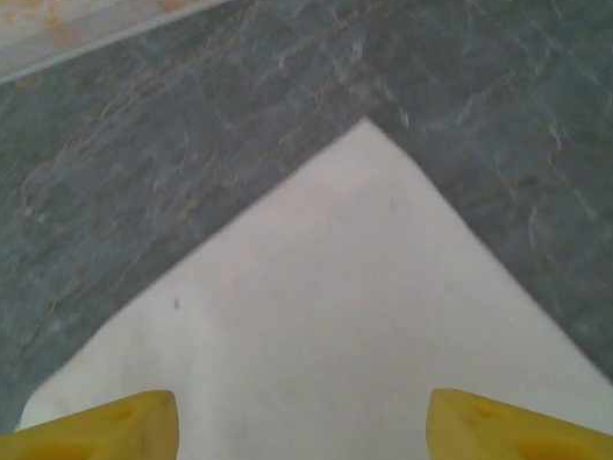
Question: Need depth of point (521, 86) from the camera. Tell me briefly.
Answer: 0.174 metres, roughly.

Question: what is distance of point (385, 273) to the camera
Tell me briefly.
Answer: Roughly 0.165 metres from the viewpoint.

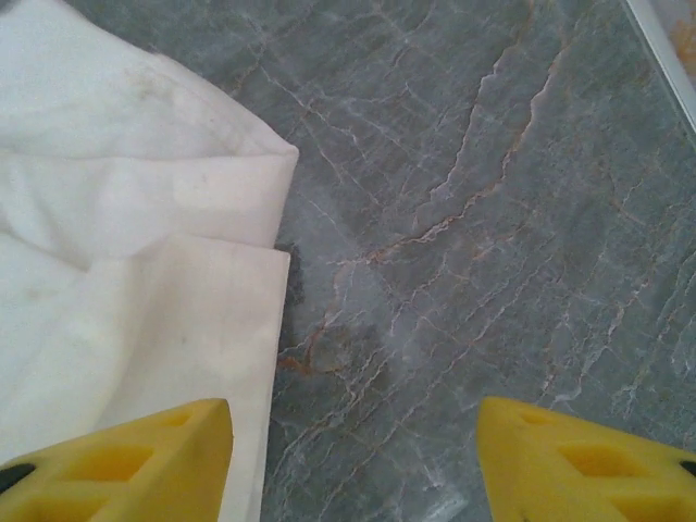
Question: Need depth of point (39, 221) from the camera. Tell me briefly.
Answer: 0.117 metres, roughly.

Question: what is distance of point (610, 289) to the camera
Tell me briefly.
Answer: Roughly 0.169 metres from the viewpoint.

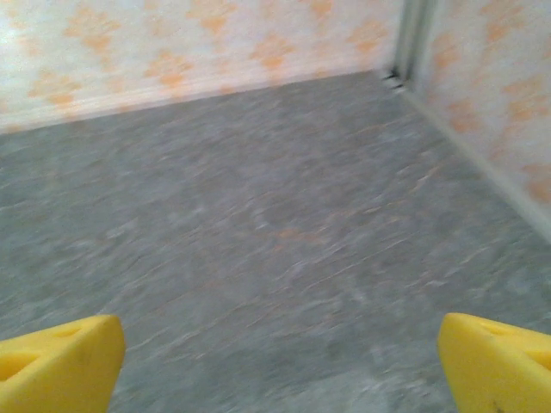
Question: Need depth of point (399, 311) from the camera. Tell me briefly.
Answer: 0.235 metres, roughly.

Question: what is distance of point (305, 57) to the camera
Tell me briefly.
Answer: Roughly 0.480 metres from the viewpoint.

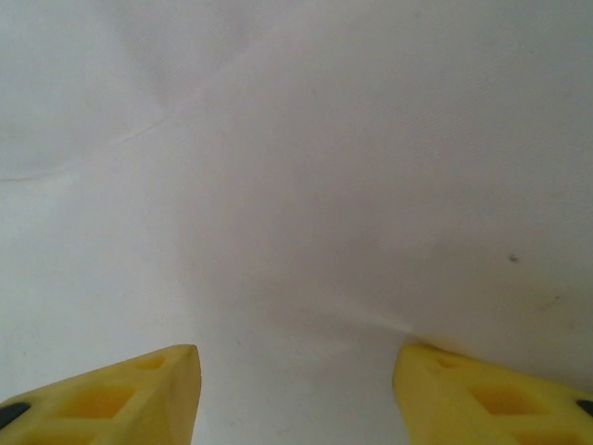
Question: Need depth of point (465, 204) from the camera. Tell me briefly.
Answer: 0.078 metres, roughly.

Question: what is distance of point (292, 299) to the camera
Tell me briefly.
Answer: Roughly 0.102 metres from the viewpoint.

